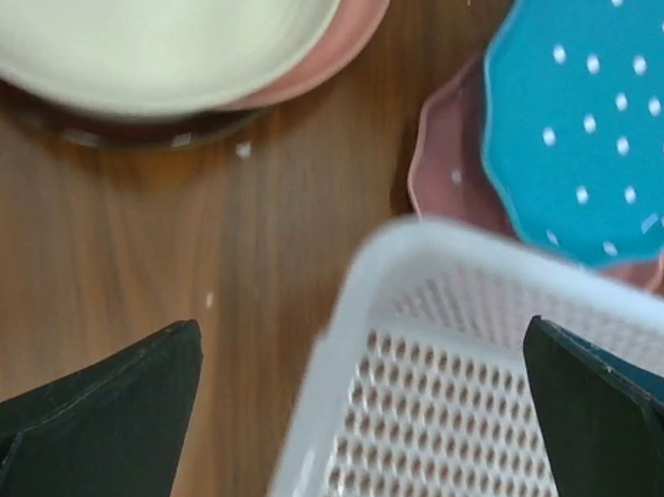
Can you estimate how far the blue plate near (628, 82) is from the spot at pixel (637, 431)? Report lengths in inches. They're about 10.9in apart.
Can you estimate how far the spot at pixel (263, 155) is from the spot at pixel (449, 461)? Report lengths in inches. They're about 8.3in apart.
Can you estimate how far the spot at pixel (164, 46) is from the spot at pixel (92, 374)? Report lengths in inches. They're about 7.8in apart.
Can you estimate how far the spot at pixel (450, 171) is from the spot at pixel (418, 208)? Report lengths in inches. They're about 1.6in apart.
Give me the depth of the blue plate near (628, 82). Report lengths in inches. Estimated at 12.0in.
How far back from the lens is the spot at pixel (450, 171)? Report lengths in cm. Estimated at 35.7cm.
